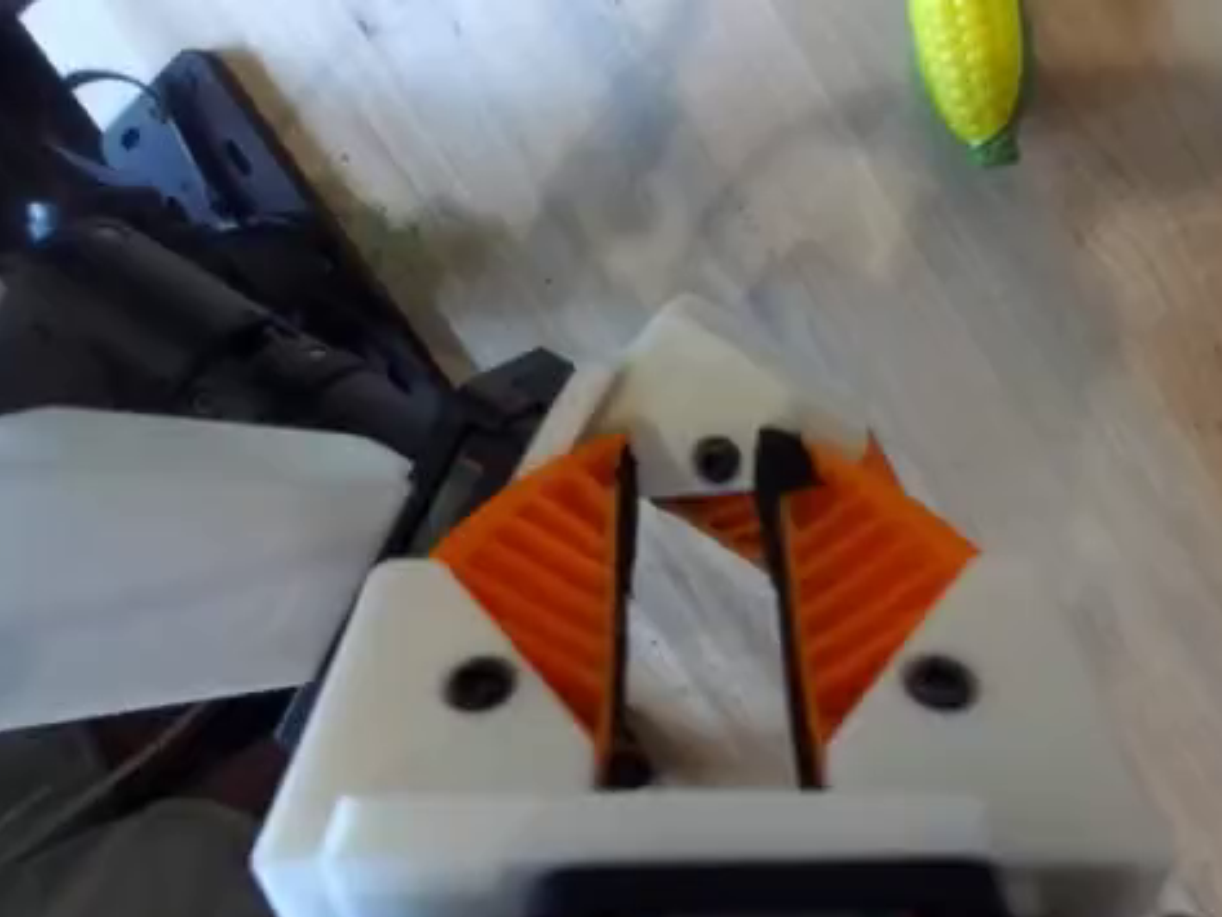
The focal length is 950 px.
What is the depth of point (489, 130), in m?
0.379
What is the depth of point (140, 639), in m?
0.177
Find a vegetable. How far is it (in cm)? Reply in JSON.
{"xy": [964, 63], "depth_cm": 30.3}
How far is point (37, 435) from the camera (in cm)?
15.5
